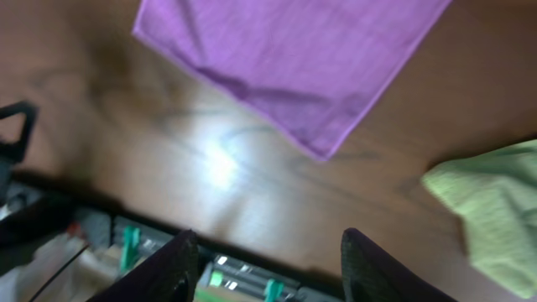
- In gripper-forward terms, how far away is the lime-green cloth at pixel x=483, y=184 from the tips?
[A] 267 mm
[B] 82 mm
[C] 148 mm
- [C] 148 mm
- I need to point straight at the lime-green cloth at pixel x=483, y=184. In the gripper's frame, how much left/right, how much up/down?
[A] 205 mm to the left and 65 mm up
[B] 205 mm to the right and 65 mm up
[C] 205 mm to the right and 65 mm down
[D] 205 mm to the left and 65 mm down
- [C] 205 mm to the right and 65 mm down
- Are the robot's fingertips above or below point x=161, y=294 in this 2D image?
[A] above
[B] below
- [A] above
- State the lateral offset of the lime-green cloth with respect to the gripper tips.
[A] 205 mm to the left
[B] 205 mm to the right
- [B] 205 mm to the right
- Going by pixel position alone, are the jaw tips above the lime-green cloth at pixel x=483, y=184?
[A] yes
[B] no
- [B] no
